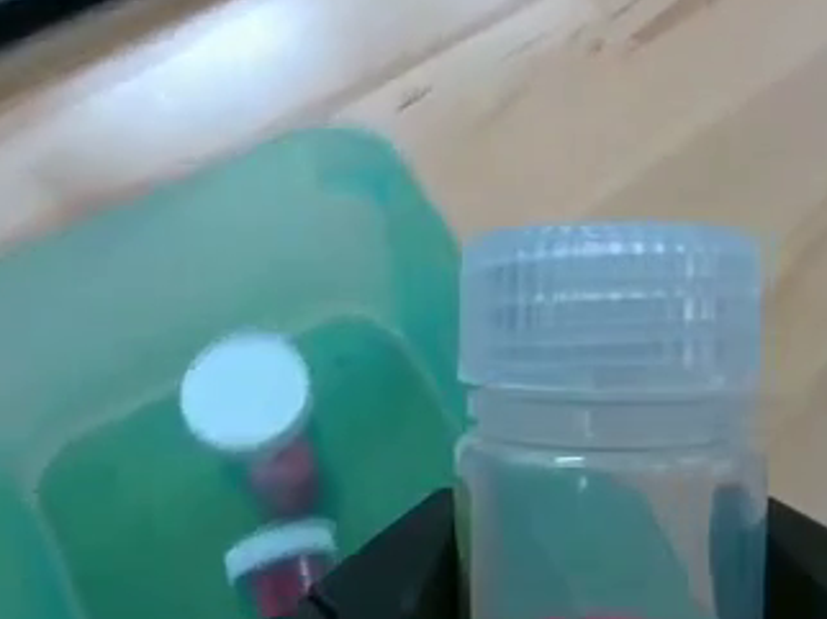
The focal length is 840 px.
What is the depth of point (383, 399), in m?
0.255
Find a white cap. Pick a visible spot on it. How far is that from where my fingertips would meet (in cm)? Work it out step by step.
Where the fingertips would meet: pixel (607, 532), depth ≈ 11.0 cm
White cap: pixel (247, 383), depth ≈ 18.9 cm
Ahead = object depth - fingertip depth = 18.9 - 11.0 = 7.9 cm
Right of the fingertips ≈ -7.4 cm
Down from the fingertips ≈ -2.0 cm
Distance = √(ahead² + right² + down²) = √(7.9² + (-7.4)² + (-2.0)²) = 11.0 cm
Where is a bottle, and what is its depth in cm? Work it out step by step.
Position in the image: (607, 453)
Edge pixels: (458, 532), (764, 532)
Size in pixels = 764 - 458 = 306 px
Physical size ≈ 3.3 cm
Distance = focal length · physical size / size in pixels = 840 · 3.3 / 306 = 9.1 cm
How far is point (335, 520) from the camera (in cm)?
23.7
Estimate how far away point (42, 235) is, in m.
0.272
